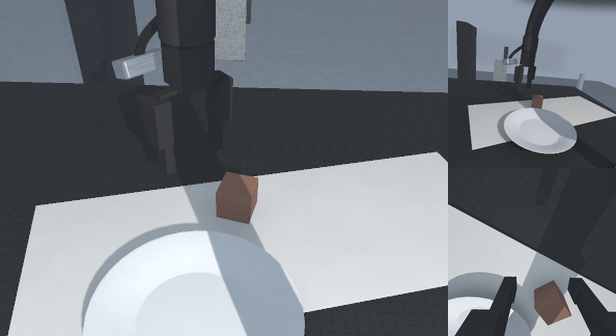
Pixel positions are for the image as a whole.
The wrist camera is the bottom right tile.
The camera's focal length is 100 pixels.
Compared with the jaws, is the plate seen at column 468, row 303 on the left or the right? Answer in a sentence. To line up with the plate seen at column 468, row 303, the gripper must shift left.
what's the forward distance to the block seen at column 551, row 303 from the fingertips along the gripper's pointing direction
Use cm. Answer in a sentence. Moving straight along its axis, the tool tip reaches the level of the block seen at column 551, row 303 after 1.3 cm.
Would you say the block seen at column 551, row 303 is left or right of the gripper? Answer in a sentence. For alignment with the block seen at column 551, row 303, the direction of travel is right.
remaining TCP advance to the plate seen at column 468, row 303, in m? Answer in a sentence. In the pointing direction, the distance still to close between the jaws and the plate seen at column 468, row 303 is 0.048 m.
